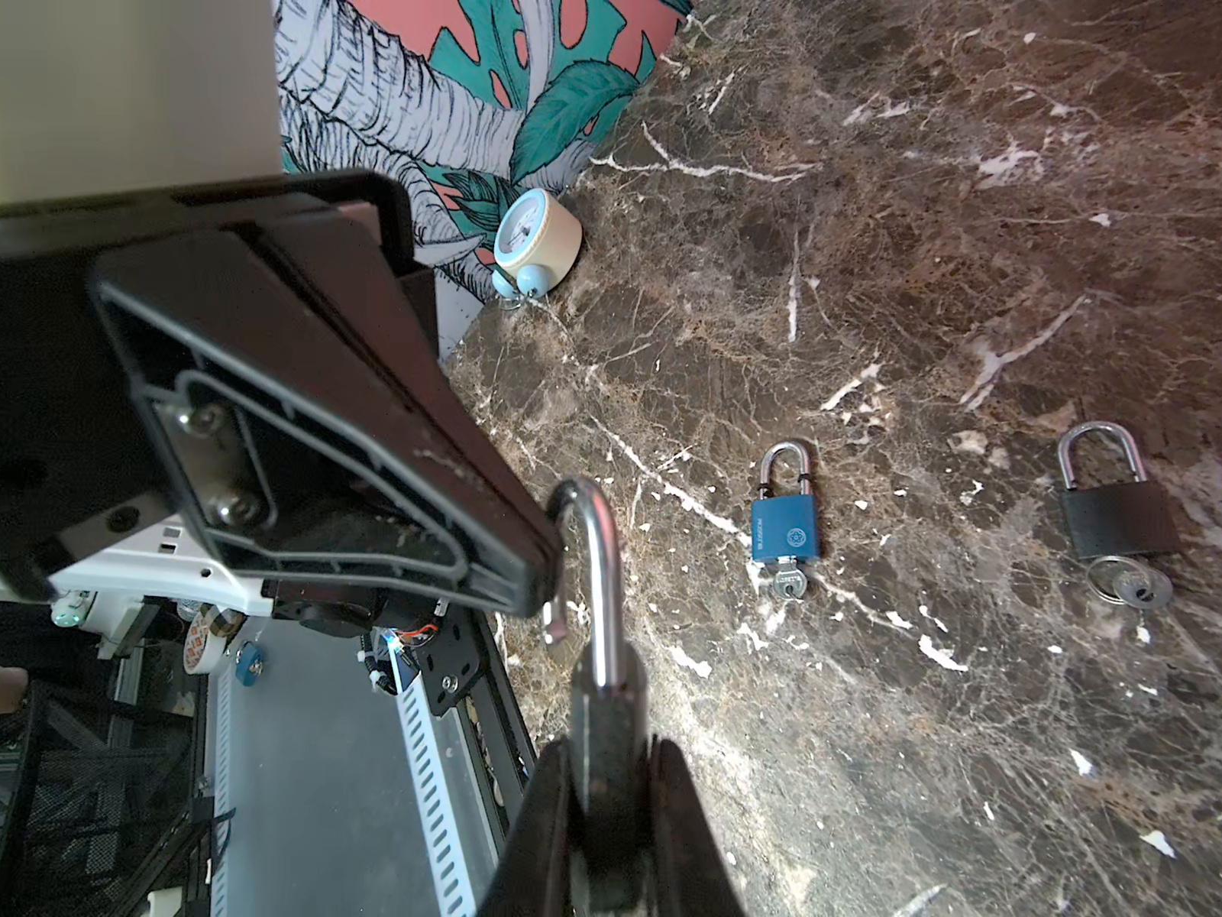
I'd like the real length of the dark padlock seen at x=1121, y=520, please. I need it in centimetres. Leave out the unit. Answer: 5.8
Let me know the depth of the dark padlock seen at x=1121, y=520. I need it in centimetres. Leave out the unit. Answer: 21.3
